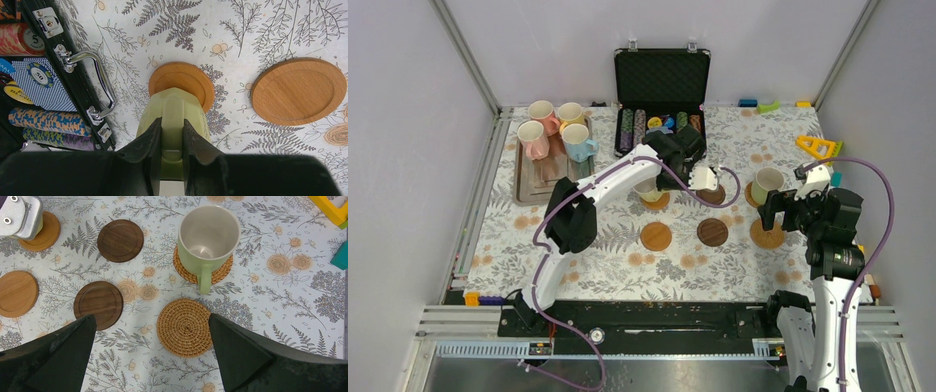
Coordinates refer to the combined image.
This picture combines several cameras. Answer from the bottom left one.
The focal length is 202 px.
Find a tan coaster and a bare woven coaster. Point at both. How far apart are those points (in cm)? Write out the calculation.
Tan coaster: at (15, 293), depth: about 37.3 cm
Bare woven coaster: at (185, 327), depth: about 33.8 cm
Gap across the image: about 31.8 cm
Depth gap = 37.3 - 33.8 = 3.5 cm
Distance = sqrt(gap across the image^2 + depth gap^2) = sqrt(31.8^2 + 3.5^2) = 32.0 cm
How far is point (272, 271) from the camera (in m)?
0.356
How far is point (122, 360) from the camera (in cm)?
33.8
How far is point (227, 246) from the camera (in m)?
0.291
